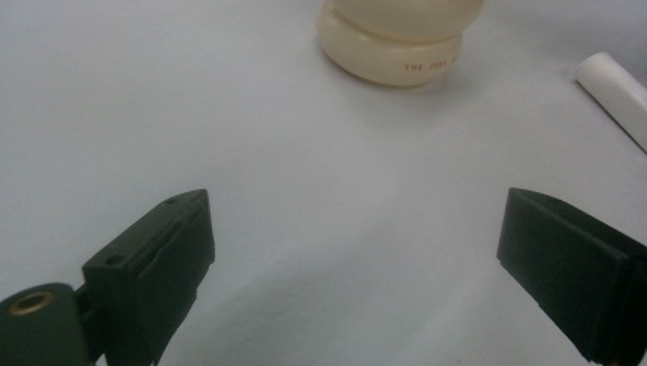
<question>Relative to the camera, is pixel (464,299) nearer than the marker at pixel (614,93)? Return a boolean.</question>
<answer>True</answer>
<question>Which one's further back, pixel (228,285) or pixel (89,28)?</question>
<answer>Pixel (89,28)</answer>
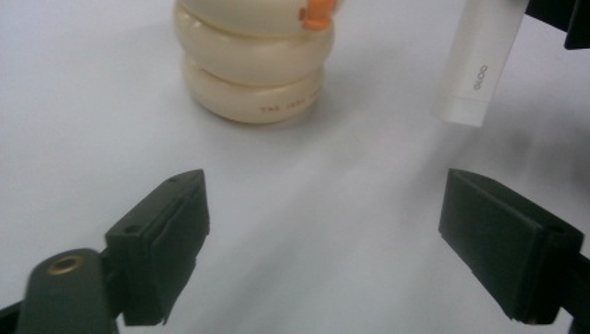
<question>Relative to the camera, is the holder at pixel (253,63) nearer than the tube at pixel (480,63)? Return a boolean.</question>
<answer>False</answer>
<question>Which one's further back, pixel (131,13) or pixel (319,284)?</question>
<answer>Pixel (131,13)</answer>
